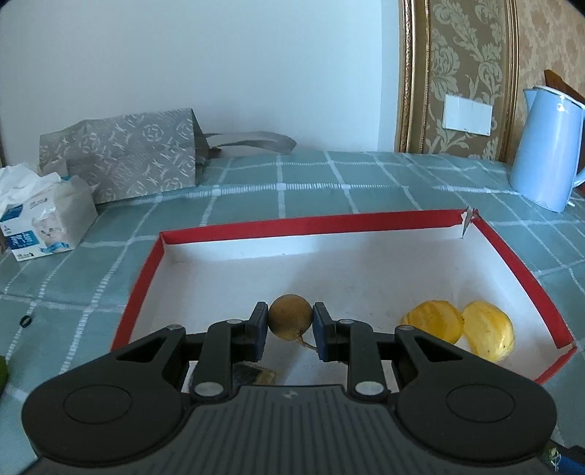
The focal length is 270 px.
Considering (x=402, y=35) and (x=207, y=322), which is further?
(x=402, y=35)

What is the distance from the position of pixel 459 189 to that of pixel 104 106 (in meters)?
0.846

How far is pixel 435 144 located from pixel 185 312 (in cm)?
68.0

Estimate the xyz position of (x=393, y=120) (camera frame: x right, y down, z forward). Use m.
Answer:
(0.248, -0.295, 0.580)

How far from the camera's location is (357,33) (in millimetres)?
516

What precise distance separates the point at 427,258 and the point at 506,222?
19.8 cm

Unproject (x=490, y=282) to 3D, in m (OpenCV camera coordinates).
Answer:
(0.193, 0.038, 0.211)

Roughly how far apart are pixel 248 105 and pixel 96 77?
0.444 meters

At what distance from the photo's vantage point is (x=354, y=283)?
0.727 ft

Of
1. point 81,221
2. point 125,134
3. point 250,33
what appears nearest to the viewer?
point 81,221

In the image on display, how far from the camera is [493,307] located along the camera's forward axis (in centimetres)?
14.9

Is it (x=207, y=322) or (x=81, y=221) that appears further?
(x=81, y=221)

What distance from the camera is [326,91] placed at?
1.981ft

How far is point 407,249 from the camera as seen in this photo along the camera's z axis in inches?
10.00

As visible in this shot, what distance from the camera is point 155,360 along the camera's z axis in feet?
0.224

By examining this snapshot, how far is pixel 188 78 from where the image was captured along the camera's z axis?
549 millimetres

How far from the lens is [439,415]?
0.045m

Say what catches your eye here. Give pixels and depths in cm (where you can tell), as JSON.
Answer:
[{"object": "grey patterned bag", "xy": [124, 160], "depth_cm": 34.5}, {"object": "checked green tablecloth", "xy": [255, 190], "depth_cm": 37.3}, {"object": "tissue box", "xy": [40, 216]}, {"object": "stem", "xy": [301, 340]}, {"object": "blue kettle", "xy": [544, 149]}, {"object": "red box", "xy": [339, 221], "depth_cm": 24.8}]
